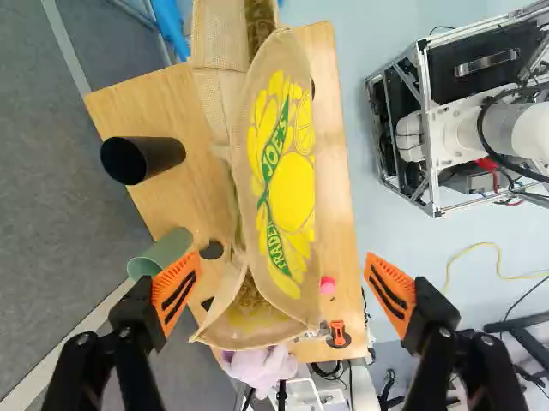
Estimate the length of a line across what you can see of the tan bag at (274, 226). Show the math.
Actual span ≈ 44.1 cm
Opposite edges: (252, 346), (305, 58)
Span in pixels = √((305 − 252)² + (346 − 58)²) = 293 px
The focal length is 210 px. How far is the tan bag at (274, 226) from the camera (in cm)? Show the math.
Depth = focal length × actual span / span in pixels = 210 × 44.1 / 293 = 31.6 cm
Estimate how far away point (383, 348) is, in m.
1.731
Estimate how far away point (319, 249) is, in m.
0.612
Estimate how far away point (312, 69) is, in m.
0.444
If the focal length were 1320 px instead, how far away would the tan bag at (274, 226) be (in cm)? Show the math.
Depth = focal length × actual span / span in pixels = 1320 × 44.1 / 293 = 198.7 cm
